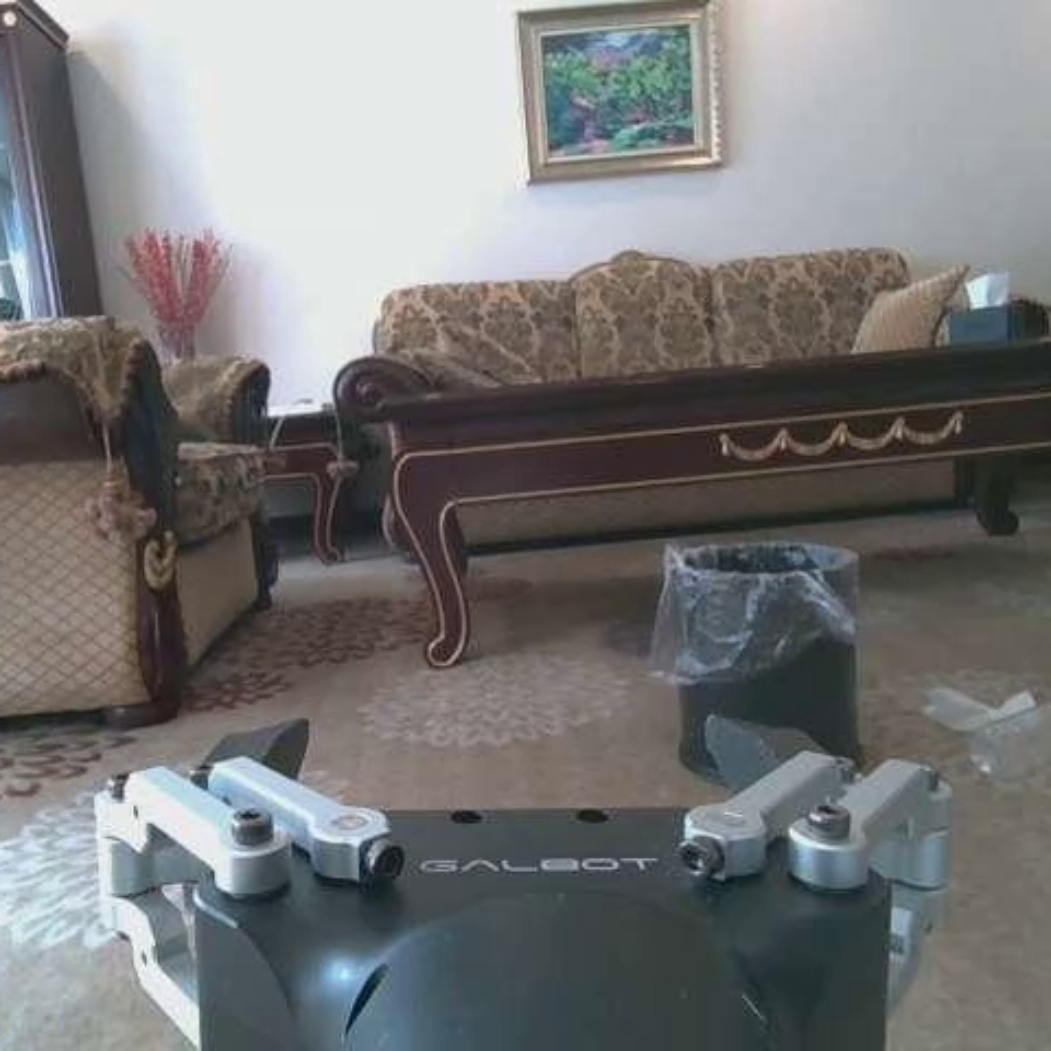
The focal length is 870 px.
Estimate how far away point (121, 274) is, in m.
3.50
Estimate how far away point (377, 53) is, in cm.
340.2
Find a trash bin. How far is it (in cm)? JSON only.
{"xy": [756, 618], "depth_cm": 98.2}
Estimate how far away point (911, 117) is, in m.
3.47
